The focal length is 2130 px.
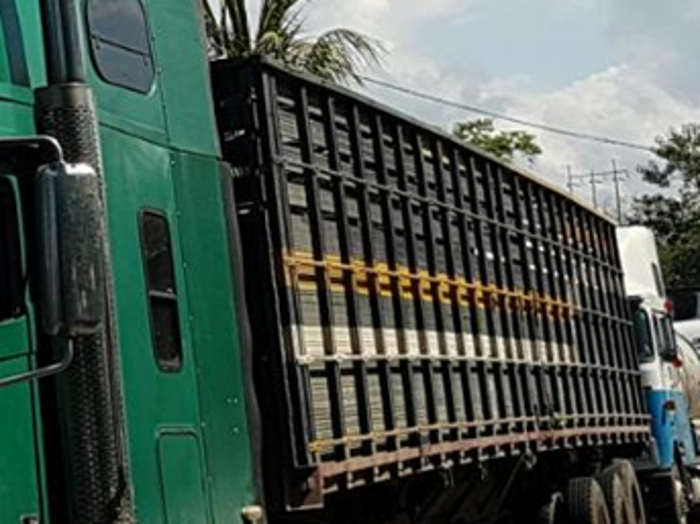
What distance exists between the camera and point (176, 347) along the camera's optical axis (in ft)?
29.3

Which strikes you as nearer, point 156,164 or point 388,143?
point 156,164

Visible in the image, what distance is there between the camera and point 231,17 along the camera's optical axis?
2687 cm

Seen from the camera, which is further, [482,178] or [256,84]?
[482,178]

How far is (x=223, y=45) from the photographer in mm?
26597

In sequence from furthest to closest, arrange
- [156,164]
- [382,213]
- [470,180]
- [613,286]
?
[613,286] → [470,180] → [382,213] → [156,164]

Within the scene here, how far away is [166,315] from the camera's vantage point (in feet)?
29.1

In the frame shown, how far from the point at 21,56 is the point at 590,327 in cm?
1003

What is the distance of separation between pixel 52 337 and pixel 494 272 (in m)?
6.96

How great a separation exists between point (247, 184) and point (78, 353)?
2.42m

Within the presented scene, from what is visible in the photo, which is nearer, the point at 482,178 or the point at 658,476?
the point at 482,178

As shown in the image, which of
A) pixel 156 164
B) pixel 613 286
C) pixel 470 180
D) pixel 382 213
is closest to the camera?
pixel 156 164

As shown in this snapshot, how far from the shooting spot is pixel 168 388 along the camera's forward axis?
8.78 meters

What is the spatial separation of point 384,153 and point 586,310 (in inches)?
226

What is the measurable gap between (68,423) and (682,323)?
29.1 m

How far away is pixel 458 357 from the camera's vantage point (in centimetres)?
1283

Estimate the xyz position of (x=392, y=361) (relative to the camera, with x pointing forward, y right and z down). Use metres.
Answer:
(11.51, 0.23, 0.54)

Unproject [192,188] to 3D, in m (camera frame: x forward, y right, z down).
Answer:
(9.35, -0.68, -0.32)

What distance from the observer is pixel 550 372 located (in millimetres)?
15483

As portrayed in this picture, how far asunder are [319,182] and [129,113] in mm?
2093

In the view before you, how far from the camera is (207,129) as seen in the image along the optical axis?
963 centimetres

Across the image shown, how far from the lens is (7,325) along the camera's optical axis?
24.8 feet

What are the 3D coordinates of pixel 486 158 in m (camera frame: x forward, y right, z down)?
(14.52, 0.94, -0.71)
